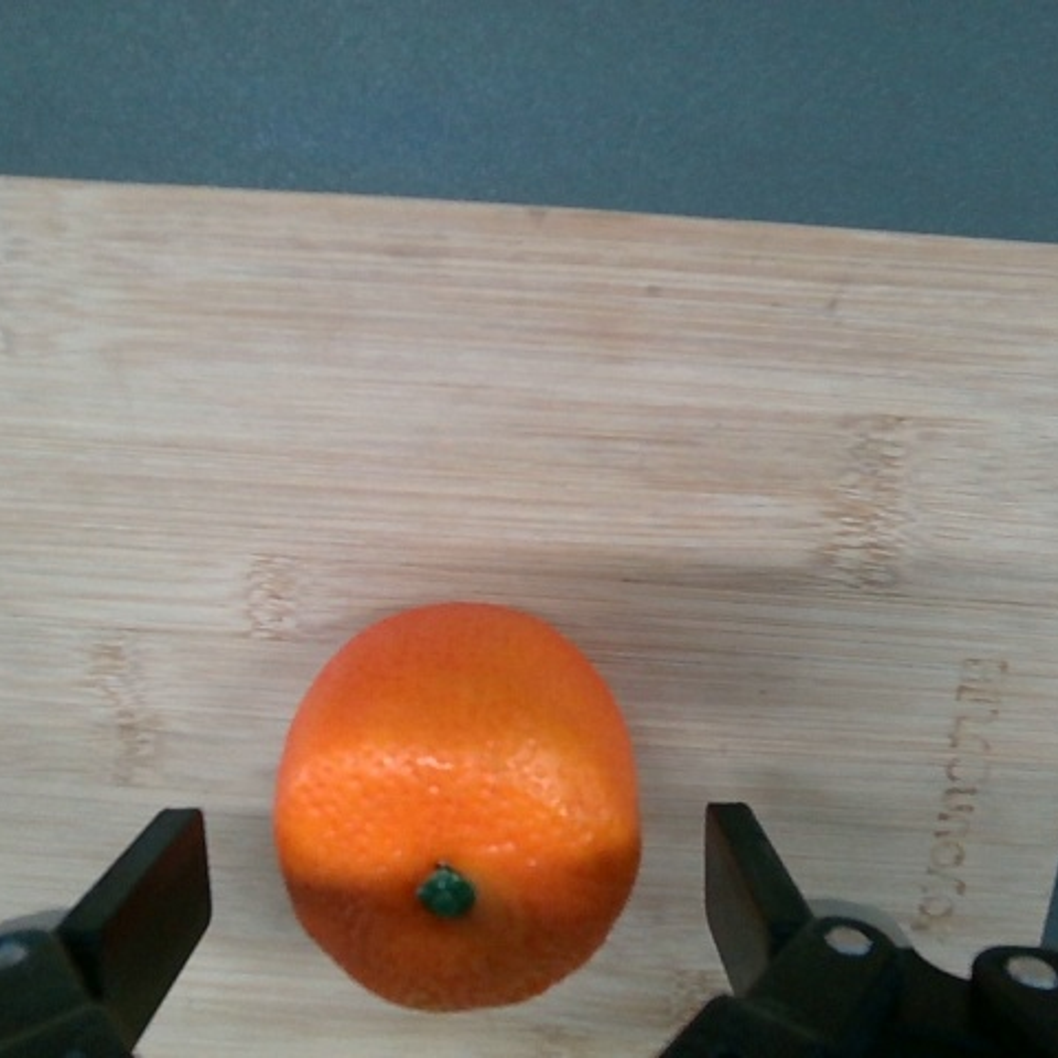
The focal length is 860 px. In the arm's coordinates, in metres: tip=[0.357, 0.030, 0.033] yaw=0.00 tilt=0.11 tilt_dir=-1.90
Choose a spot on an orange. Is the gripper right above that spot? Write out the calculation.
Orange: pixel (459, 807)
Where the gripper would land: (459, 861)
Gap right in the image: about 0.003 m
Gap up in the image: about 0.026 m
Image right, in the arm's axes = (cos(yaw), sin(yaw)) = (cos(0.00), sin(0.00)) = (1.000, 0.000)
Image up, in the arm's axes = (-sin(yaw), cos(yaw)) = (0.000, 1.000)
Move = gap right * image right + gap up * image up = 0.003 * (1.000, 0.000) + 0.026 * (0.000, 1.000) = (0.003, 0.026) m
Target = tip + move = (0.357, 0.030) + (0.003, 0.026) = (0.360, 0.056) m
Length of the move = sqrt(0.003^2 + 0.026^2) = 0.026 m
Lined up (within 0.02 m)? 0.026 >= 0.02, so no
